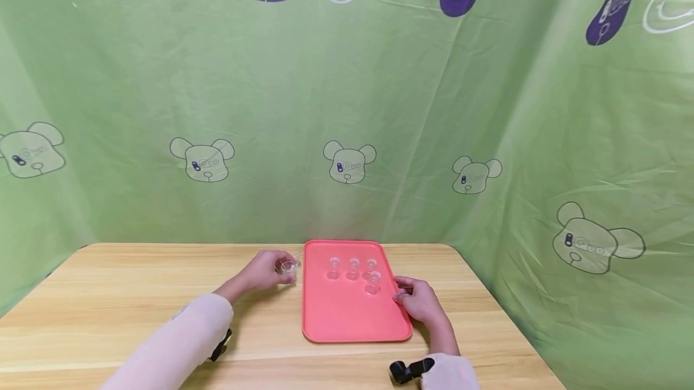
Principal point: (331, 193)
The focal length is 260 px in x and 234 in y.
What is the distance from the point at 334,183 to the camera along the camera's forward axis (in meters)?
0.640

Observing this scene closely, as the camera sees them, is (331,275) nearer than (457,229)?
Yes

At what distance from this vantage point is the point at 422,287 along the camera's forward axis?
1.762 feet

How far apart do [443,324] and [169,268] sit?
589mm

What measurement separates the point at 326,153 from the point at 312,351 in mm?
436

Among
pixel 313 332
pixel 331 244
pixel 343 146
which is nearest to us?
pixel 313 332

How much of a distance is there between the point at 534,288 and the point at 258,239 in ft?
2.119

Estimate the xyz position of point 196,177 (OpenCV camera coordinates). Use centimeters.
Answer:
(-29.9, -4.0, 58.2)

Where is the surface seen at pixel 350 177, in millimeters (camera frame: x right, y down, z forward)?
(49, -43, 632)

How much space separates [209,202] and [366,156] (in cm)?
39.3

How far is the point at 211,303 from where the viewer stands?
15.77 inches

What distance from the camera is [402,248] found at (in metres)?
0.756

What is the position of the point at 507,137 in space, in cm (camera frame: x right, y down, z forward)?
(41.2, -14.5, 61.1)

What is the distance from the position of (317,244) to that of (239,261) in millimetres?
212

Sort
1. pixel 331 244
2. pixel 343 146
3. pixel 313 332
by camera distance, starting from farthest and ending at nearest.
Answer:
1. pixel 331 244
2. pixel 343 146
3. pixel 313 332

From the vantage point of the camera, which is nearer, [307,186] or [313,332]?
[313,332]

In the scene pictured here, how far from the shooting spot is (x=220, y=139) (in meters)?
0.547

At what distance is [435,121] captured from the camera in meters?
0.576

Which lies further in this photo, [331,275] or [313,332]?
[331,275]

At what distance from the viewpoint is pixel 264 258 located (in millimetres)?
538

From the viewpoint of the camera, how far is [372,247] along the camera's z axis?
73.2cm

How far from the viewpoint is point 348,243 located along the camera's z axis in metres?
0.741

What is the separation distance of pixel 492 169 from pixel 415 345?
1.578 ft
